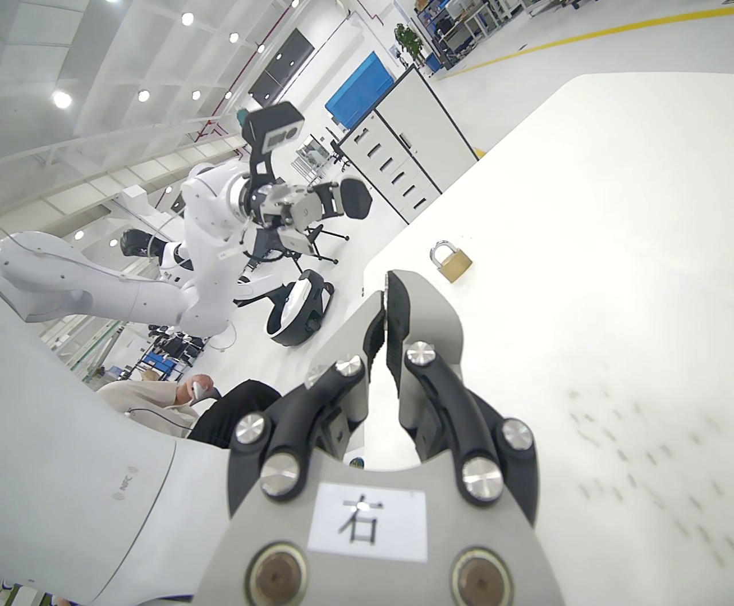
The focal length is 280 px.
Any idea how far point (97, 34) is from point (381, 124), in m? Number only.
3.4
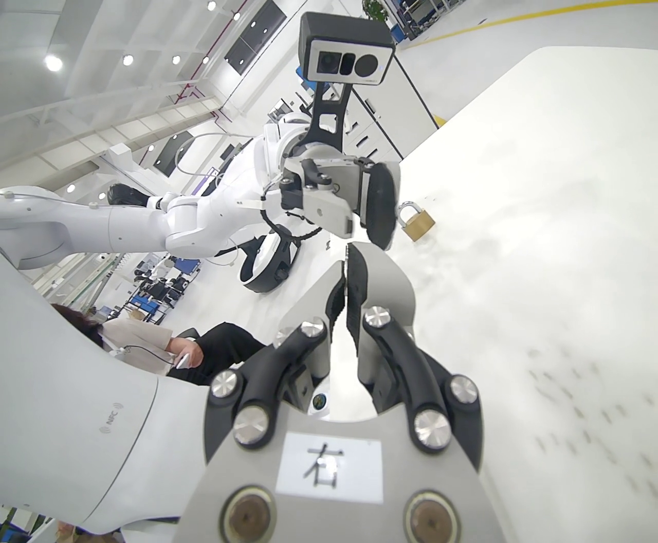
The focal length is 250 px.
Any idea how far point (127, 424) is from point (516, 189), in m? Number only.
0.6
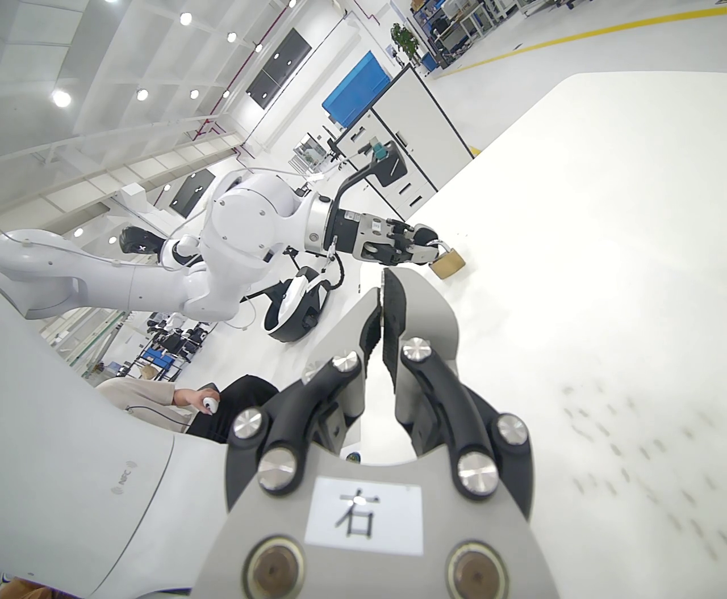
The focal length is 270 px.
Any idea how far point (328, 372) is from point (560, 68), in m? Number only.
3.1
